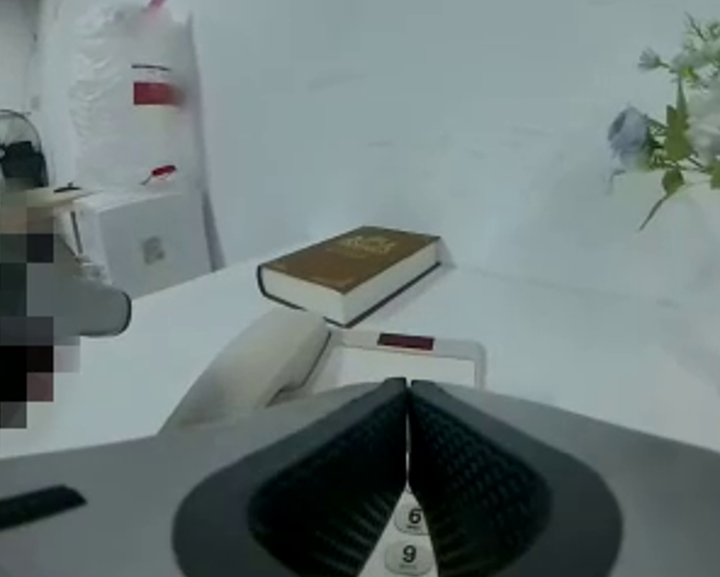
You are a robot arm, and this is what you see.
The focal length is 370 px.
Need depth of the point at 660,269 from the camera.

Its depth is about 36.1 cm.

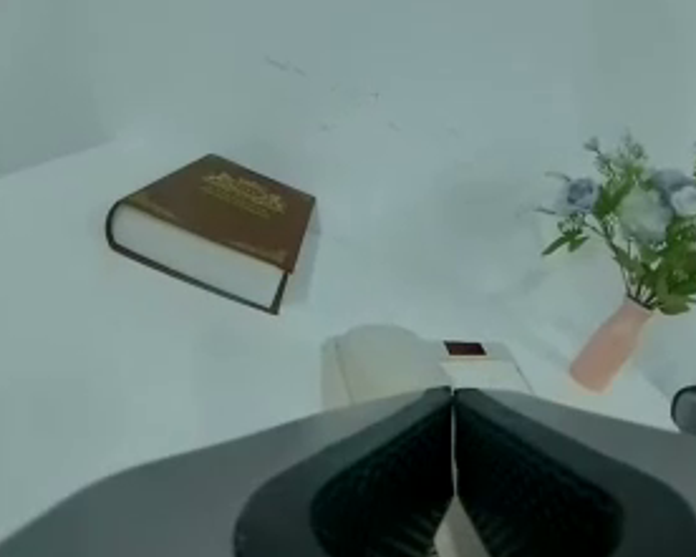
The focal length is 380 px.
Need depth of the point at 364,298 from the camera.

Its depth is about 43.7 cm.

